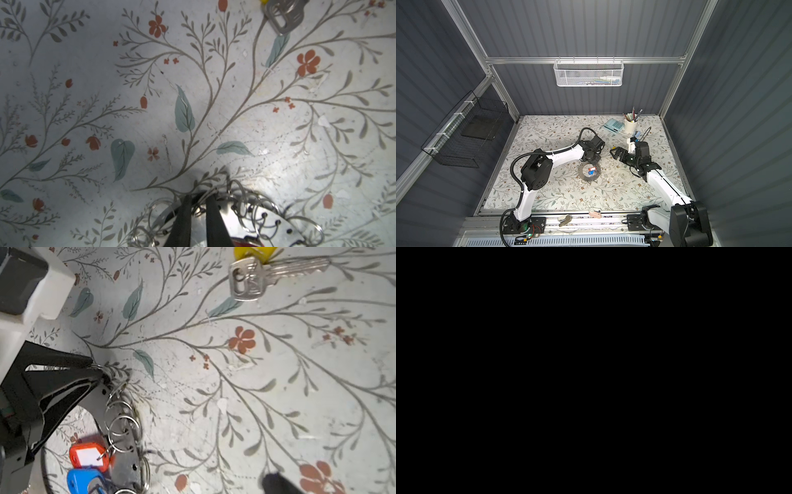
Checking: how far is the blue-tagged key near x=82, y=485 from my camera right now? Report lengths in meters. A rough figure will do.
It's roughly 0.28m from the lens.
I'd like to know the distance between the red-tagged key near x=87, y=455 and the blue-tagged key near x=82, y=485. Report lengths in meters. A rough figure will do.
I'd say 0.02m.
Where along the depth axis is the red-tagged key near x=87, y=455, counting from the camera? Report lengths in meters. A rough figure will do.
Around 0.28m.
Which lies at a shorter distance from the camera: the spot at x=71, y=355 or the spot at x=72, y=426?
The spot at x=71, y=355 is closest.
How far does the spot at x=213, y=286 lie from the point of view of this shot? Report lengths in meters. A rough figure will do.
Close to 0.23m.
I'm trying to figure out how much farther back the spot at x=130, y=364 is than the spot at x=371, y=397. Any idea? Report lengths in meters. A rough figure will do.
0.07m more distance.
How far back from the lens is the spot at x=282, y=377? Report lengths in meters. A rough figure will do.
That's 0.21m.
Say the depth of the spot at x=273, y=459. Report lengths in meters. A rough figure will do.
Depth: 0.22m.
